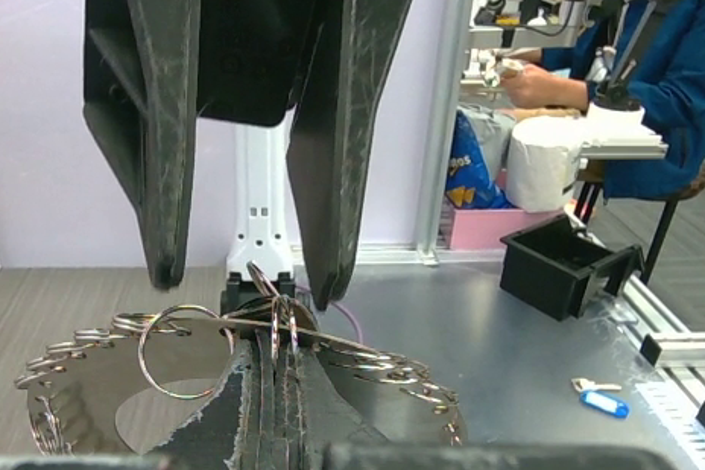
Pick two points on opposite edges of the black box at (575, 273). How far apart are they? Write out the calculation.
True span ≈ 16.0 cm
Edge pixels: (505, 244), (618, 291)
Apparent span = √((618 - 505)² + (291 - 244)²) = 122 px
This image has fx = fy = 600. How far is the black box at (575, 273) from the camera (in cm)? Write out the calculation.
Depth = focal length · true span / apparent span = 600 · 16.0 / 122 = 78.7 cm
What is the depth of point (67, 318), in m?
0.773
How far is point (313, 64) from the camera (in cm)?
15.5
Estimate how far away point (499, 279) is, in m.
0.865
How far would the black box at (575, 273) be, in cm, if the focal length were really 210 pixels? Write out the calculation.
Depth = focal length · true span / apparent span = 210 · 16.0 / 122 = 27.5 cm
